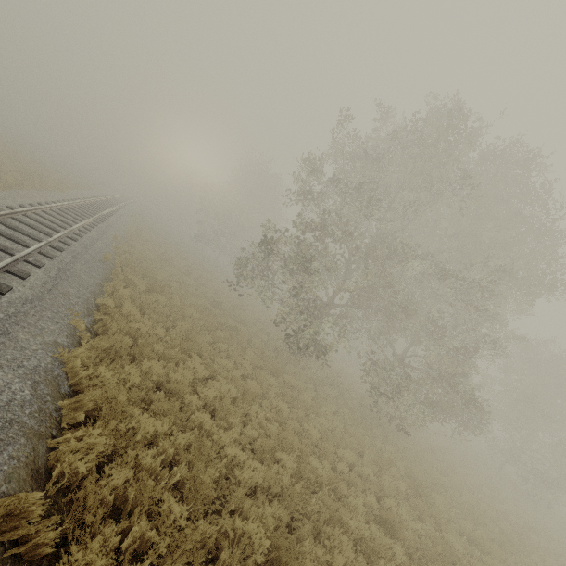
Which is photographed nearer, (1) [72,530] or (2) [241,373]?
(1) [72,530]

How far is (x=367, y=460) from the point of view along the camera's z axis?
10.4m

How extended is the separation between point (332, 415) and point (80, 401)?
10.2 meters

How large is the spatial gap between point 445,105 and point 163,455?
1950cm

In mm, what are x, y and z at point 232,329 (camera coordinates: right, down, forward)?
(-2664, 2474, 15659)

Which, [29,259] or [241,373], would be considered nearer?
[29,259]

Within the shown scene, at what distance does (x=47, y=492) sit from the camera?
3917 mm

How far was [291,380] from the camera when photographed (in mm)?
13317

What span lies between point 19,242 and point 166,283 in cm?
765

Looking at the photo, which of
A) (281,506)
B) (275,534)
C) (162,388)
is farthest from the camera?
(162,388)

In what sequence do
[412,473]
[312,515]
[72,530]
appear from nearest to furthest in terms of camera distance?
[72,530], [312,515], [412,473]

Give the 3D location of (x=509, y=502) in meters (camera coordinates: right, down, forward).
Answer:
(12.82, 12.48, 16.75)

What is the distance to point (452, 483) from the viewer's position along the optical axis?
45.3 ft

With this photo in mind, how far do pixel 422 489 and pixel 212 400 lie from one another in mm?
8438

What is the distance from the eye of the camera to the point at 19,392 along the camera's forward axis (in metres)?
4.48

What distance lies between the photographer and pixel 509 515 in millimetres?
15030

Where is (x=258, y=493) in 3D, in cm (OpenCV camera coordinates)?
(-50, 434, 605)

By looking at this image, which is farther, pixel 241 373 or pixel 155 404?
pixel 241 373

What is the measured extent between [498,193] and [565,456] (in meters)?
19.7

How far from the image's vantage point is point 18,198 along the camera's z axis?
14050 millimetres
